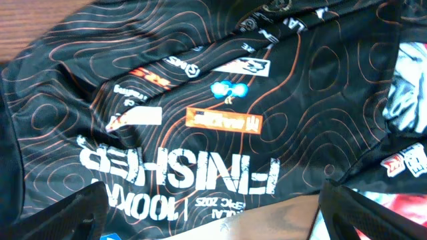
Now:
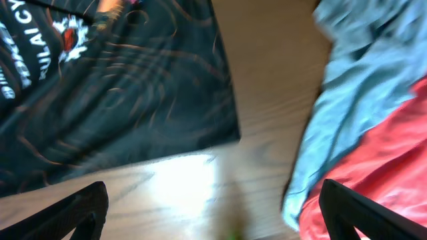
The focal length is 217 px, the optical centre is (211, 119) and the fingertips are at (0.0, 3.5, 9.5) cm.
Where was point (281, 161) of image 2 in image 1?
[300, 226]
